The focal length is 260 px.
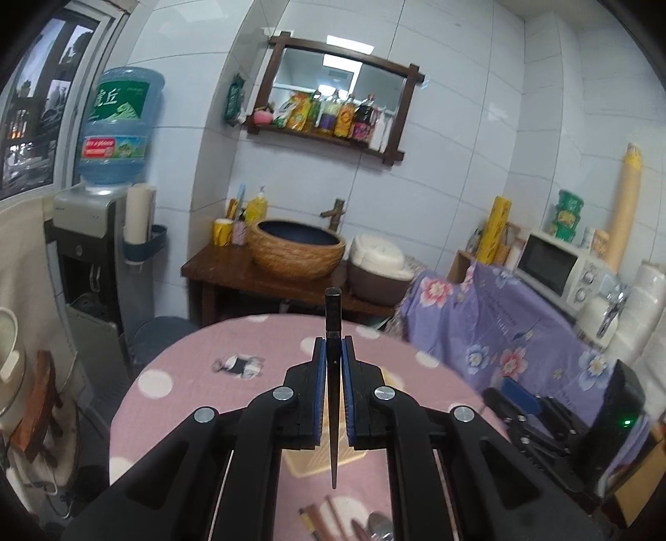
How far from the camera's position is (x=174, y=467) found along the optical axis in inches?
1.61

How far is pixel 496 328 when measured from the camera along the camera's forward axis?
3.043 ft

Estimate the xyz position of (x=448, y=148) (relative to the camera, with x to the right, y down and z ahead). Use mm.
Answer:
(604, -687, 1121)

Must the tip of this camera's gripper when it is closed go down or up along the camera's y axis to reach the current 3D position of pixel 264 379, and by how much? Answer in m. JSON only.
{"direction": "down", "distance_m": 0.163}

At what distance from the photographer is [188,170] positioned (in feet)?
2.34

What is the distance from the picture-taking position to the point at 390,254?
0.85m

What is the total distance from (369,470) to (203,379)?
33.9cm

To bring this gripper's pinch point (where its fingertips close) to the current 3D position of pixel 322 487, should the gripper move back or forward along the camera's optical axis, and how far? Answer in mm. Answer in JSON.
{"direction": "forward", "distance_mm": 154}

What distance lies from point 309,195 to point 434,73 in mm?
970

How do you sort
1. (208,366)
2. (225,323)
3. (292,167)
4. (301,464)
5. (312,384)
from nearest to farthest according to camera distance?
(312,384) < (301,464) < (208,366) < (225,323) < (292,167)

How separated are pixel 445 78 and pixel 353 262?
1141 mm

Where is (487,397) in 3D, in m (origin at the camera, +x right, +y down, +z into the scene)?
(0.141, 0.109, 0.186)

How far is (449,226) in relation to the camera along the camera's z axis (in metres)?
1.30

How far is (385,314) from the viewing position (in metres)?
0.92

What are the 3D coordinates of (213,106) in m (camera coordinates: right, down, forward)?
(-0.411, -0.590, 0.653)

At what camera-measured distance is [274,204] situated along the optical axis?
1.18 metres

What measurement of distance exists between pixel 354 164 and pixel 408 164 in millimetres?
273

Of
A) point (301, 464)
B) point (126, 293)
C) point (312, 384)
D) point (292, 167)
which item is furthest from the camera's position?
point (292, 167)

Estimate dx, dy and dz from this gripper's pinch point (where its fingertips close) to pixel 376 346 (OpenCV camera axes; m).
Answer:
(0.114, 0.145, 0.537)

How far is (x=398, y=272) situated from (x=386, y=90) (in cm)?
92.4

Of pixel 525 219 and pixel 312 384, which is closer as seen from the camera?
pixel 312 384

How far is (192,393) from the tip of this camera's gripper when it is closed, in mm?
391

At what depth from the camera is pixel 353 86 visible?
0.97 meters

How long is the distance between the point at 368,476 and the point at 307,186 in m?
1.15

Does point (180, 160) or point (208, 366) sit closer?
point (208, 366)

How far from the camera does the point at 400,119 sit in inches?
40.37
